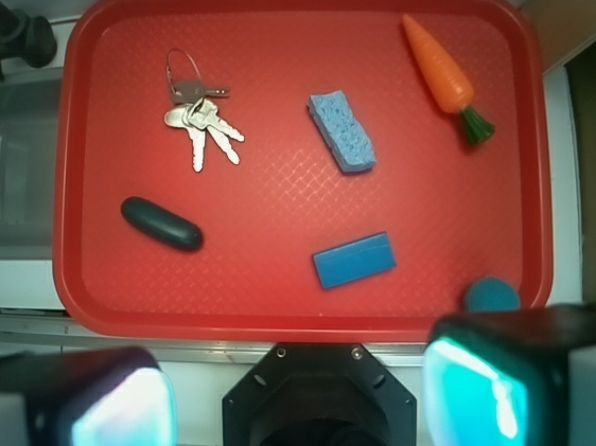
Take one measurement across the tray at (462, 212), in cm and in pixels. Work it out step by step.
True size: about 41.1 cm
Opposite edges: (57, 163), (547, 163)
Size in pixels = 547 - 57 = 490 px
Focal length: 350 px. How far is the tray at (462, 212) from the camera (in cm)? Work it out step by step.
Depth = focal length * true size / size in pixels = 350 * 41.1 / 490 = 29.4 cm
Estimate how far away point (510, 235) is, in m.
0.295
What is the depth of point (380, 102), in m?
0.295
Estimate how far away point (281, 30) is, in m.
0.297
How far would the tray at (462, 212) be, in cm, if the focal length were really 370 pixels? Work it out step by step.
Depth = focal length * true size / size in pixels = 370 * 41.1 / 490 = 31.0 cm
